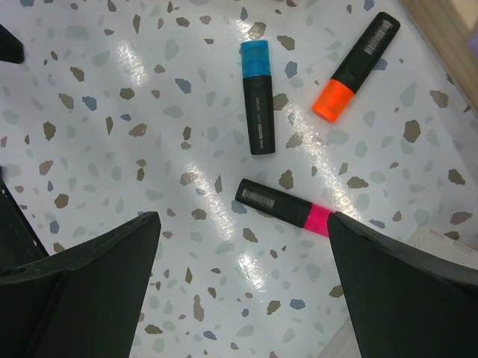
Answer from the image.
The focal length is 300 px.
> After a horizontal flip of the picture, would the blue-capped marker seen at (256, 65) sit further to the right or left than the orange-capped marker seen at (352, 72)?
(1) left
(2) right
2
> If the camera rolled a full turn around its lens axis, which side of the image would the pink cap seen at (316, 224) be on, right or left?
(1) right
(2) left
1
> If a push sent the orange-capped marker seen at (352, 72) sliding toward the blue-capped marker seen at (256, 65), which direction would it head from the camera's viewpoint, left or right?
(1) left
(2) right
1
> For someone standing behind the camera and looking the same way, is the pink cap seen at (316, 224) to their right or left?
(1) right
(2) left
1
